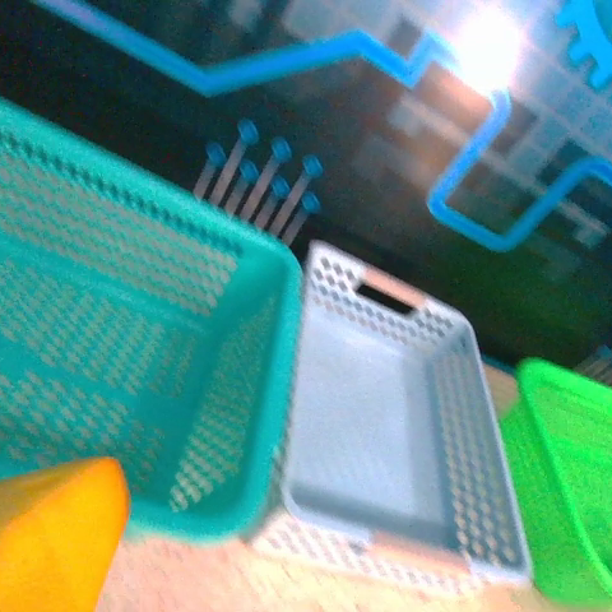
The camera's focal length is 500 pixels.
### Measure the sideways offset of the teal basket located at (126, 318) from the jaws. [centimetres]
Seen from the wrist camera, the teal basket located at (126, 318) is offset from the fingertips by 20.6 cm to the left.

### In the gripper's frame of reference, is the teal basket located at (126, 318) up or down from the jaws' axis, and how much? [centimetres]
The up/down move of the end effector in its own frame that lines it up with the teal basket located at (126, 318) is 12.6 cm down.

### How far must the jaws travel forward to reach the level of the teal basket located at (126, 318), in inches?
The gripper's remaining advance to be level with the teal basket located at (126, 318) is 11.6 in.

